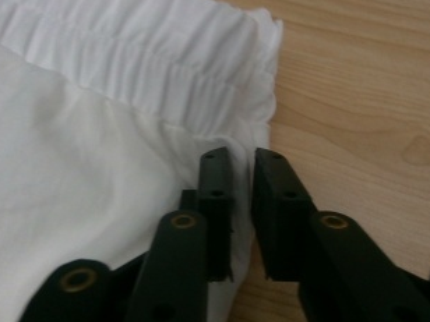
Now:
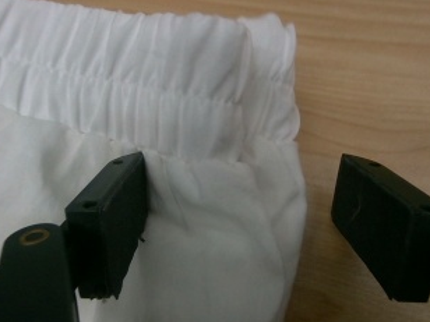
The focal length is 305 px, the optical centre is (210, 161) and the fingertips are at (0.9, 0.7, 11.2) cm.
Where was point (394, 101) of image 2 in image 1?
[365, 89]
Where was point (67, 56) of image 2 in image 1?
[79, 10]
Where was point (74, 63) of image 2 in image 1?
[84, 18]
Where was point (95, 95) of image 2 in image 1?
[99, 52]
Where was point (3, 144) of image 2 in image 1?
[3, 85]
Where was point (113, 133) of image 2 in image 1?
[111, 91]
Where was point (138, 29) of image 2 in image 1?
out of view
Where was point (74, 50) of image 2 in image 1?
[86, 5]
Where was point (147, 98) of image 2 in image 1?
[156, 65]
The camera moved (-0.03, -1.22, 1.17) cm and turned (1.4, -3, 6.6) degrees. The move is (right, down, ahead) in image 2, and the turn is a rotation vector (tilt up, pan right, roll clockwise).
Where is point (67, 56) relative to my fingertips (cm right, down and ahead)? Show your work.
In image 1: (79, 10)
Lens distortion: small
Without the rotation = (79, 10) rotated by (-1.4, 3, -6.6) degrees = (83, 37)
Parallax in y = 37 − 56 = -19 px
Pixels from centre = 37 − 161 = -124 px
Depth = (focal length × move down − pixels from centre × move ahead) / parallax = (305 × (-1.22) − (-124) × 1.17) / (-19) = (-372.1 − (-145.08)) / (-19) = -227.02 / (-19) = 11.9 cm
Right of the camera = (x − centre x) × depth / focal length = (67 − 210) × 11.9 / 305 = -5.6 cm
Down from the camera = (y − centre y) × depth / focal length = (56 − 161) × 11.9 / 305 = -4.1 cm
Offset = (right, down, depth) − fingertips = (-5.6, -4.1, 11.9) − (0.9, 0.7, 11.2) = (-6.5, -4.8, 0.7) cm
Between the fingers? no
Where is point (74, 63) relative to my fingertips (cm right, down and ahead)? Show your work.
In image 1: (84, 18)
Lens distortion: small
Without the rotation = (84, 18) rotated by (-1.4, 3, -6.6) degrees = (89, 44)
Parallax in y = 44 − 63 = -19 px
Pixels from centre = 44 − 161 = -117 px
Depth = (focal length × move down − pixels from centre × move ahead) / parallax = (305 × (-1.22) − (-117) × 1.17) / (-19) = (-372.1 − (-136.89)) / (-19) = -235.21 / (-19) = 12.4 cm
Right of the camera = (x − centre x) × depth / focal length = (74 − 210) × 12.4 / 305 = -5.5 cm
Down from the camera = (y − centre y) × depth / focal length = (63 − 161) × 12.4 / 305 = -4.0 cm
Offset = (right, down, depth) − fingertips = (-5.5, -4.0, 12.4) − (0.9, 0.7, 11.2) = (-6.4, -4.7, 1.2) cm
Between the fingers? no
